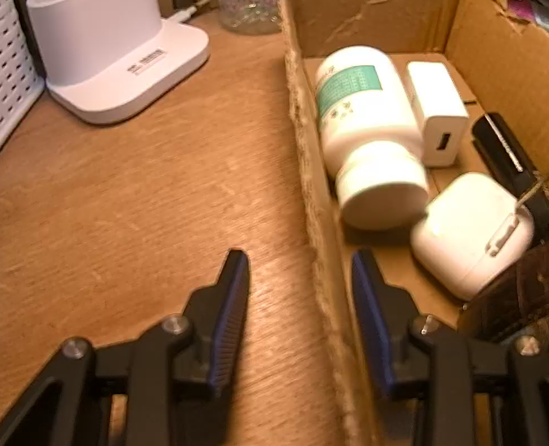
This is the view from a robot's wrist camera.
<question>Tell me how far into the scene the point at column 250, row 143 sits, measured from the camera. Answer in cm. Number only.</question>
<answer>16.7</answer>
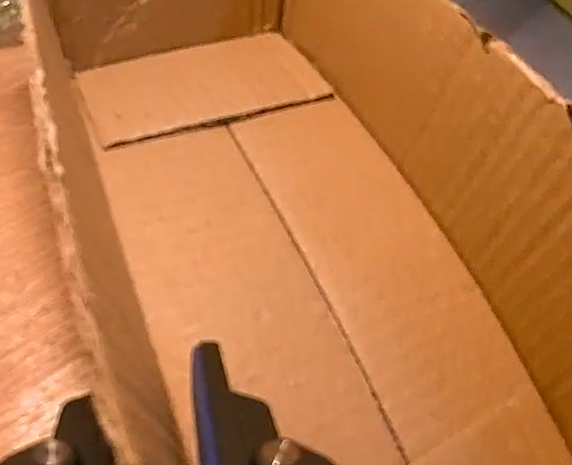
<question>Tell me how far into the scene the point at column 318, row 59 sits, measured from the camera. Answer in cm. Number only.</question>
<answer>22.3</answer>
